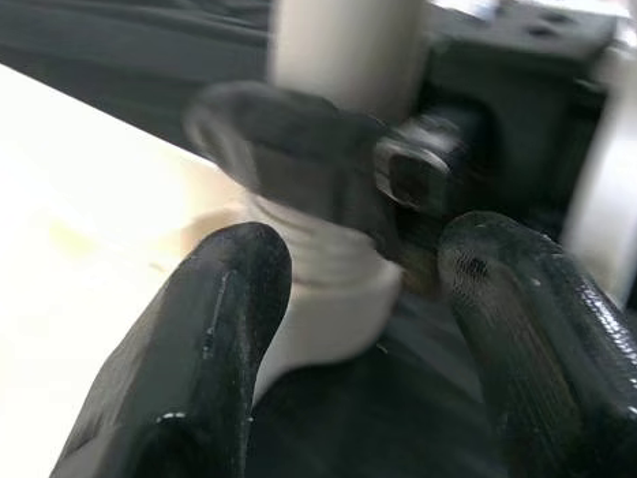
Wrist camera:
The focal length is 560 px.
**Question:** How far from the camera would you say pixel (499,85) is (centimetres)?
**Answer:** About 10.4cm from the camera.

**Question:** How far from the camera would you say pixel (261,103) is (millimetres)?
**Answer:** Pixel (261,103) sits about 116mm away.

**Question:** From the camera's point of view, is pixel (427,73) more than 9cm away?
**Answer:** yes

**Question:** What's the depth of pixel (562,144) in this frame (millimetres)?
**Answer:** Maybe 101mm.

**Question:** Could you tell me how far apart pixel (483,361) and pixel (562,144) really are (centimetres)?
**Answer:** 4.5cm or so.

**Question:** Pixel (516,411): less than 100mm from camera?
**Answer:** yes

